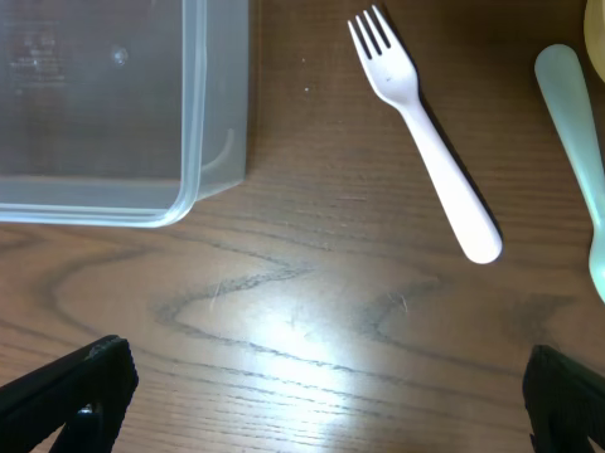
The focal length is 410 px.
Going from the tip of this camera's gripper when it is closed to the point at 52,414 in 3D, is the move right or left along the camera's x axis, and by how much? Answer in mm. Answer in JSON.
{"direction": "left", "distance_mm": 47}

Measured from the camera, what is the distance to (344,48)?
24.0 cm

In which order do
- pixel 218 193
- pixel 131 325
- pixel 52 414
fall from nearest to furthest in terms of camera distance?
pixel 52 414
pixel 218 193
pixel 131 325

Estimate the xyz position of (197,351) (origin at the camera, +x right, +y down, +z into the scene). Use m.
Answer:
(-0.073, 0.088, 0.290)

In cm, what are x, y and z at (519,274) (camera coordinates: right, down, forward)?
(13.1, 2.9, 24.0)

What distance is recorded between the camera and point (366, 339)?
26.5 cm

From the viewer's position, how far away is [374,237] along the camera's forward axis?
0.253m

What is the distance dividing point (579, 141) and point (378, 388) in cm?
19.3

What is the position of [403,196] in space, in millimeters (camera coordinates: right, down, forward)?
(62, -18, 246)

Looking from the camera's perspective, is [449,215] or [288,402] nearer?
[449,215]

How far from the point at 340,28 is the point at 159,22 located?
11.4cm

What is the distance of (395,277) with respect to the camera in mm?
255

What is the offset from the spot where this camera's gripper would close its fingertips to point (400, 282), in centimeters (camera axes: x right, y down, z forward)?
(5.7, 0.1, 16.0)

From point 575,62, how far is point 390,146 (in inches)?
4.26

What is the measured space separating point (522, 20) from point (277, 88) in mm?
144

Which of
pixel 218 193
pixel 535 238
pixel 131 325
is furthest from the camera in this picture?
pixel 131 325

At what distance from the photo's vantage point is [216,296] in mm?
280

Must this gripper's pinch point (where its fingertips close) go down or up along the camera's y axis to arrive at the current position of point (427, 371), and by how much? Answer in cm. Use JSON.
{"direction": "down", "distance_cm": 6.0}

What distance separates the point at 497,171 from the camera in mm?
233

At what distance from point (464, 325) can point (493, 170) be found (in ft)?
0.318

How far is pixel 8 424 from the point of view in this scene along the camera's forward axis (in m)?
0.063

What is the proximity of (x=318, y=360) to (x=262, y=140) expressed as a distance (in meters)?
0.149

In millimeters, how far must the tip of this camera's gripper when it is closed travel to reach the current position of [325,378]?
193

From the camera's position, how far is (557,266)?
0.770 feet

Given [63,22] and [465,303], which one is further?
[63,22]

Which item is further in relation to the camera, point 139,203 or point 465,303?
point 139,203

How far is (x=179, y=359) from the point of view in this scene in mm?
294
